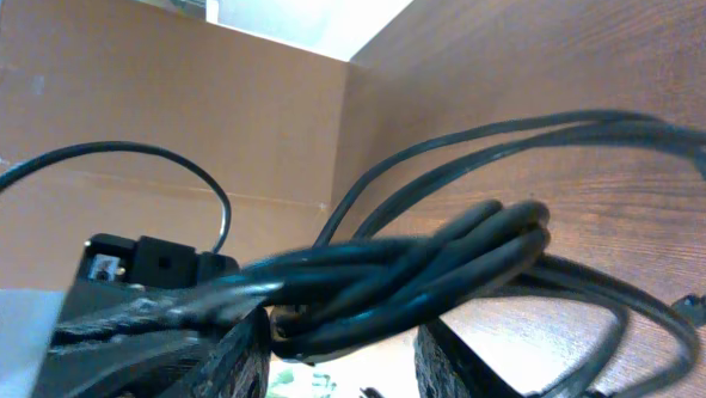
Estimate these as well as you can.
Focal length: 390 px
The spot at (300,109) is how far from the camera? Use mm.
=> 1034 mm
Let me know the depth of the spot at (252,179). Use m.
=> 0.981 m
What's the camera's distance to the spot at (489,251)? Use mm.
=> 90 mm
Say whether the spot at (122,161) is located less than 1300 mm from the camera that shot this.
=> yes
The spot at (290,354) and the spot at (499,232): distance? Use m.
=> 0.058 m
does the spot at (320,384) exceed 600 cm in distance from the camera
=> no
